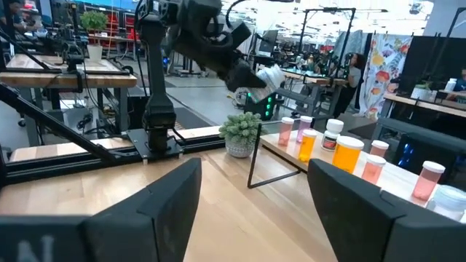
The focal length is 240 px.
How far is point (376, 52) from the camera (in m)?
4.10
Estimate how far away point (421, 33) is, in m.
3.62
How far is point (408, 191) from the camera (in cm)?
41.4
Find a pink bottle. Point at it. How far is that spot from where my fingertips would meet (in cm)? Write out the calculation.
Where the fingertips would meet: at (254, 171), depth ≈ 10.9 cm
Pink bottle: at (432, 171), depth ≈ 37.6 cm
Ahead = object depth − fingertip depth = 37.6 − 10.9 = 26.7 cm
Right of the fingertips ≈ 31.1 cm
Down from the fingertips ≈ 4.6 cm
Distance = √(ahead² + right² + down²) = √(26.7² + 31.1² + 4.6²) = 41.2 cm
